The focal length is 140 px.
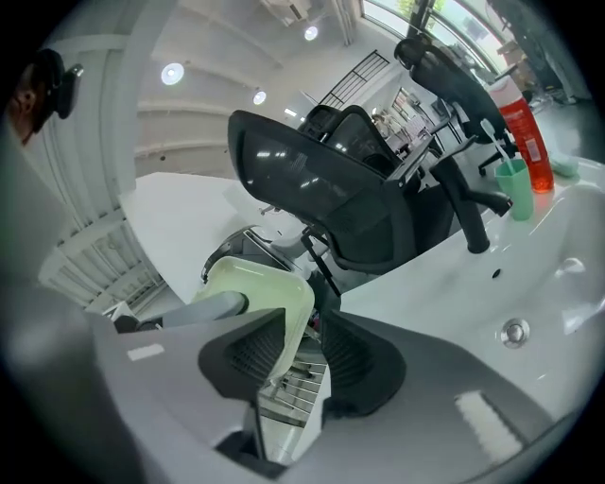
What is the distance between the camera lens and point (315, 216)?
1.930ft

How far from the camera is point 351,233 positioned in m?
0.485

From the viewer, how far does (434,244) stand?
267 millimetres

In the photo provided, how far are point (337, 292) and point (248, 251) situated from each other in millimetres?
804

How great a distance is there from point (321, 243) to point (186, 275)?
1.252m

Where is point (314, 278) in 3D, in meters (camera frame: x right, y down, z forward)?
(0.091, 0.390, 1.373)

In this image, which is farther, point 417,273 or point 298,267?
point 298,267

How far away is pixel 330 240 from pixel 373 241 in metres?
0.286

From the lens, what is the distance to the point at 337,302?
111.4 cm

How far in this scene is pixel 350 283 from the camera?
1.213m

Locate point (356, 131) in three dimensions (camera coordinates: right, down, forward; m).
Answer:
(0.268, -0.556, 0.610)

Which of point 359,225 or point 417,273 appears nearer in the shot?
point 417,273

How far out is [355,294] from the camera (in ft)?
1.132

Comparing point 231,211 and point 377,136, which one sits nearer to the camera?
point 377,136

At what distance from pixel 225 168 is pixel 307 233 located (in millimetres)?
7130

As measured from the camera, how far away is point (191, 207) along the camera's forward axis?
208.0 cm

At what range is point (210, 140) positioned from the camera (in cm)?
431.0
